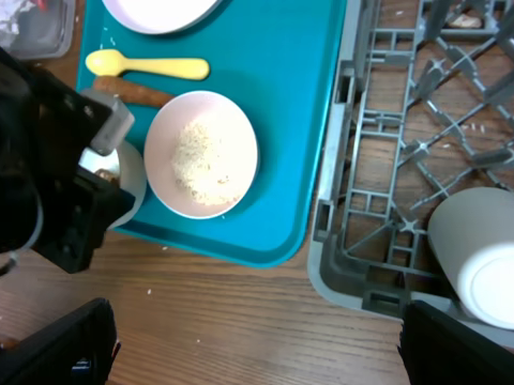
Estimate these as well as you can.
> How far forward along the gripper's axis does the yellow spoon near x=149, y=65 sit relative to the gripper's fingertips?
About 0.333 metres, forward only.
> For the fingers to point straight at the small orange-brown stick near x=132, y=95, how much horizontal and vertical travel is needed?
I'd say 0.139 metres to the left and 0.009 metres up.
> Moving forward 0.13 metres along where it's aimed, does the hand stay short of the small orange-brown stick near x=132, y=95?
yes
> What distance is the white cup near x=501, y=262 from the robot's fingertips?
Approximately 0.172 metres.
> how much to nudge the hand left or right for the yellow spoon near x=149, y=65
I'd say 0.122 metres to the left.
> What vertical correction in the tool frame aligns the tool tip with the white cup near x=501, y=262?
The up/down offset of the white cup near x=501, y=262 from the tool axis, in the gripper's own frame, is 0.047 metres down.
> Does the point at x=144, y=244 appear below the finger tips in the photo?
No.
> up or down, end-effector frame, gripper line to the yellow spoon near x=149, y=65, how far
0.038 metres up in the wrist view.
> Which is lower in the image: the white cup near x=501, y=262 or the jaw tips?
In the image, the jaw tips appear lower than the white cup near x=501, y=262.
